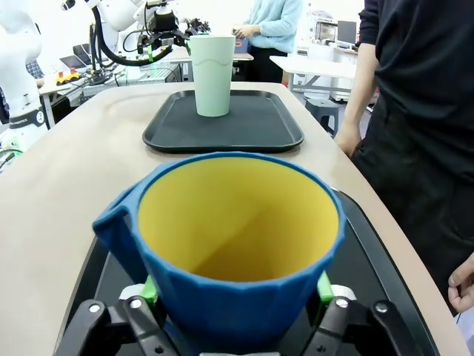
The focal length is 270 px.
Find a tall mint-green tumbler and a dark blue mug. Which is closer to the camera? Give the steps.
Tall mint-green tumbler: pixel (211, 74), depth ≈ 47.2 cm
Dark blue mug: pixel (237, 222), depth ≈ 13.8 cm
Compare the depths: 13.8 < 47.2
Closer: dark blue mug
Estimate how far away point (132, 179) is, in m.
0.334
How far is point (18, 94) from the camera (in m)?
0.543
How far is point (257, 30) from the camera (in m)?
1.547
